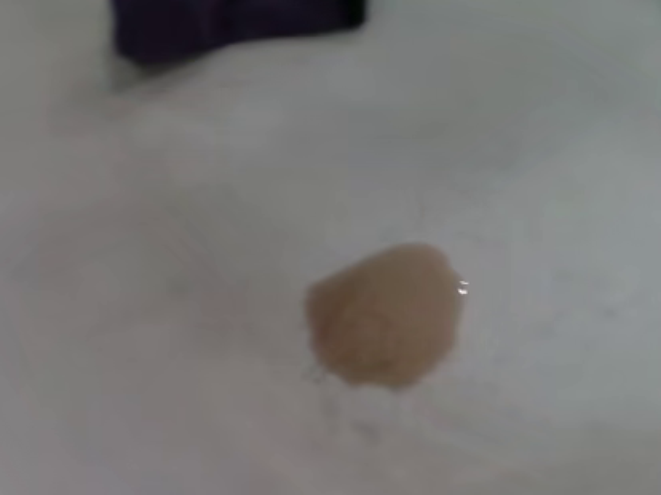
**Width of the stain please. Answer in cm.**
6.7

**What depth does the camera see the stain at, in cm?**
40.0

**What's the distance to the rag from the camera position, in cm?**
46.0

